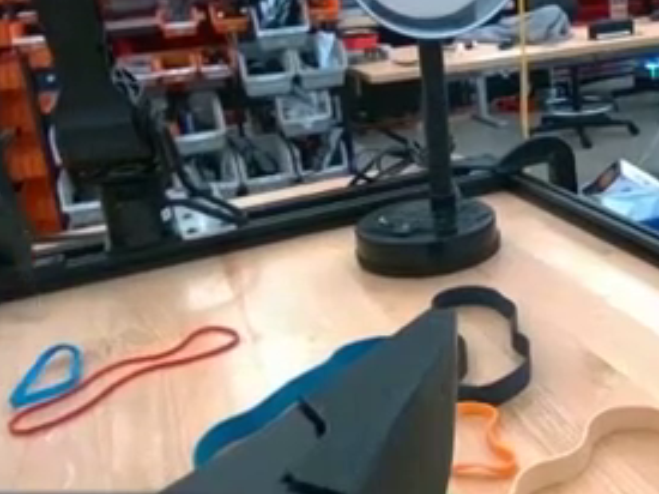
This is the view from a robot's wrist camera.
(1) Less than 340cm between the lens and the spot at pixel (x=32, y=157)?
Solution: Yes
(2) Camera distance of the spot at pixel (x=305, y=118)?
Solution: Roughly 2.352m from the viewpoint.
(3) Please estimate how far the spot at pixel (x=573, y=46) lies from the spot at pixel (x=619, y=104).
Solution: Around 1.292m.
